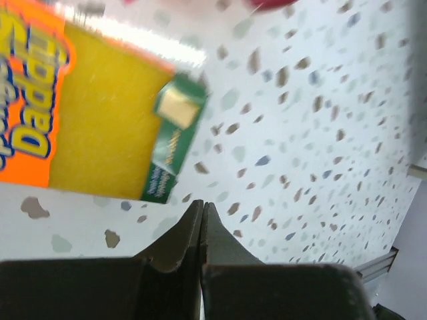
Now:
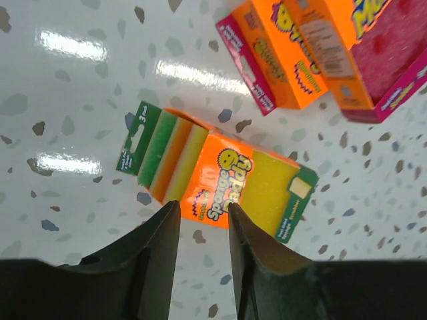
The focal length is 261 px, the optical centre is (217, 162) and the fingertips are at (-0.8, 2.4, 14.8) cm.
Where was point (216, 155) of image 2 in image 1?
out of view
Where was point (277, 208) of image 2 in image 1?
[140, 145]
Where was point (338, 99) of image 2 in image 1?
out of view
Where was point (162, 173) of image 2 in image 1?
out of view
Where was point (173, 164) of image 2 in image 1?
out of view
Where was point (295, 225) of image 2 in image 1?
[176, 174]
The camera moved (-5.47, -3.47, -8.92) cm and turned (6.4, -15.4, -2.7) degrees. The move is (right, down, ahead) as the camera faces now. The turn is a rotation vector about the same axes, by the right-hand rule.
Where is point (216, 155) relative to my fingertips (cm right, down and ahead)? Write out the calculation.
In image 1: out of view, so can't triangulate
Estimated depth ~ 19.5 cm
Right of the camera = (x - centre x) * depth / focal length = (216 - 217) * 19.5 / 261 = -0.1 cm
Down from the camera = (y - centre y) * depth / focal length = (155 - 162) * 19.5 / 261 = -0.5 cm
From the fingertips = (right, down, depth) - fingertips = (-0.1, -0.5, 19.5) - (-0.8, 2.4, 14.8) = (0.7, -2.9, 4.7) cm
Would closing now pinch that exact spot? no
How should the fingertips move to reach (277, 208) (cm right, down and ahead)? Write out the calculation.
In image 1: (140, 145)
Lens distortion: small
Corrected for the turn = (140, 145) rotated by (-6.4, 15.4, 2.7) degrees = (213, 173)
Disparity in x = 213 - 277 = -64 px
Pixels from centre = 213 - 217 = -4 px
Depth = (focal length * move right - pixels from centre * move ahead) / disparity = (261 * (-5.47) - (-4) * (-8.92)) / (-64) = (-1427.67 - 35.68) / (-64) = -1463.35 / (-64) = 22.9 cm
Right of the camera = (x - centre x) * depth / focal length = (277 - 217) * 22.9 / 261 = 5.3 cm
Down from the camera = (y - centre y) * depth / focal length = (208 - 162) * 22.9 / 261 = 4.0 cm
From the fingertips = (right, down, depth) - fingertips = (5.3, 4.0, 22.9) - (-0.8, 2.4, 14.8) = (6.1, 1.6, 8.1) cm
Would closing now pinch that exact spot? no
